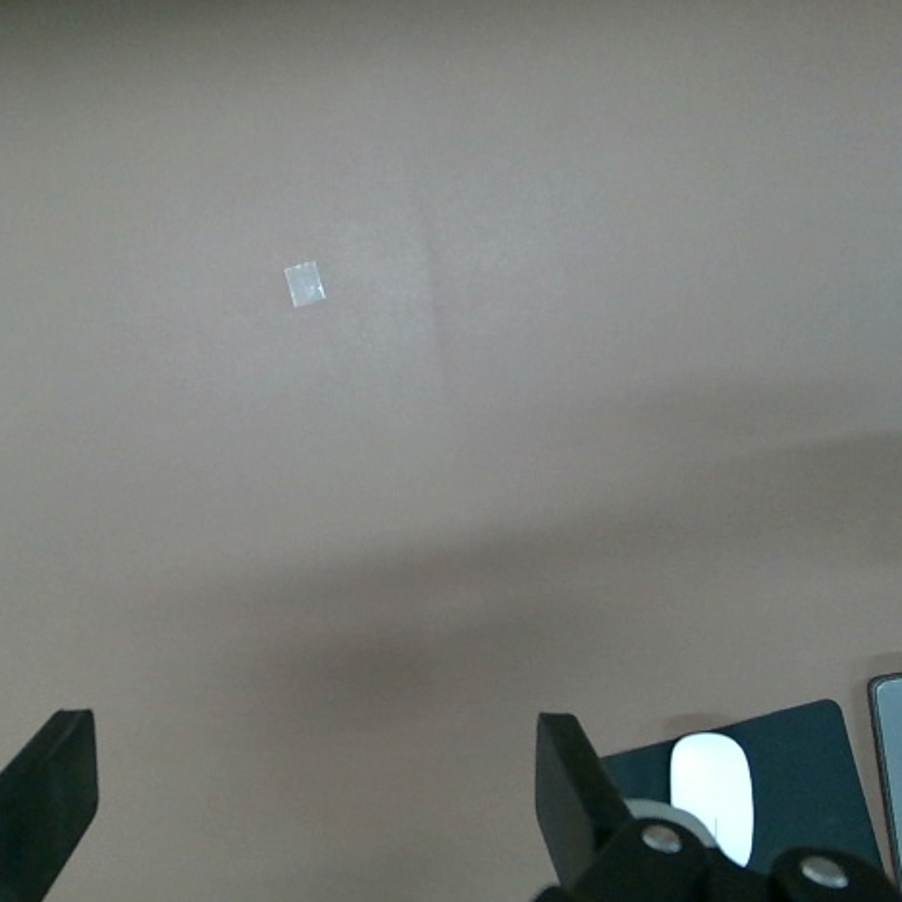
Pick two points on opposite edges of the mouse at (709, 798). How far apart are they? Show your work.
Physical span ~ 5.9 cm
Opposite edges: (671, 798), (752, 798)
Span in the image = 752 - 671 = 81 px
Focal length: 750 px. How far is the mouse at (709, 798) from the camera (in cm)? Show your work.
Depth = focal length * physical span / span in the image = 750 * 5.9 / 81 = 54.6 cm
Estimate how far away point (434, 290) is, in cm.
55.0
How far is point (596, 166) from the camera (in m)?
0.537
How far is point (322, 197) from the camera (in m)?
0.548
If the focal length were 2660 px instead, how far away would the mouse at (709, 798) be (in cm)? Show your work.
Depth = focal length * physical span / span in the image = 2660 * 5.9 / 81 = 193.8 cm
